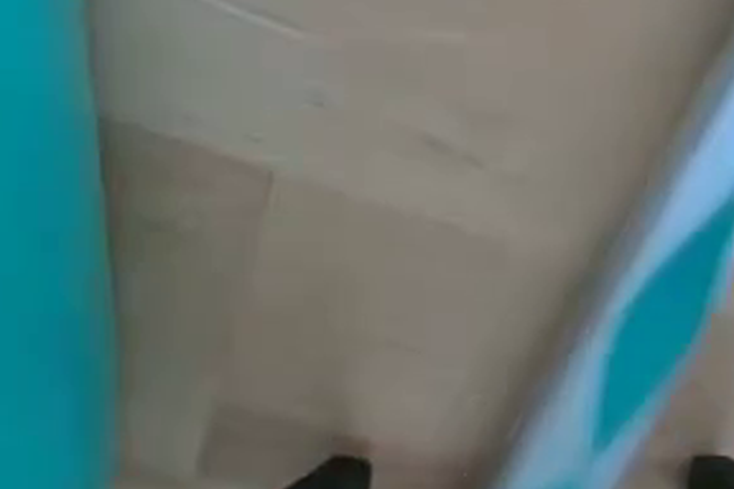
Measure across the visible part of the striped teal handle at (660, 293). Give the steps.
True size ~ 1.3 cm
Opposite edges: (607, 264), (708, 319)
Apparent size = sqrt((708 - 607)**2 + (319 - 264)**2) = 115 px
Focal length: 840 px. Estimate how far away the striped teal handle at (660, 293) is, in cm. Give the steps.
Distance from the camera = focal length * true size / apparent size = 840 * 1.3 / 115 = 9.5 cm
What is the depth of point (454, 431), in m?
0.112
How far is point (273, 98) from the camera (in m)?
0.088
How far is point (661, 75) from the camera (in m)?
0.088
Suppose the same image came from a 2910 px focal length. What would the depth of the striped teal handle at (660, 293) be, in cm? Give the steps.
Distance from the camera = focal length * true size / apparent size = 2910 * 1.3 / 115 = 32.9 cm
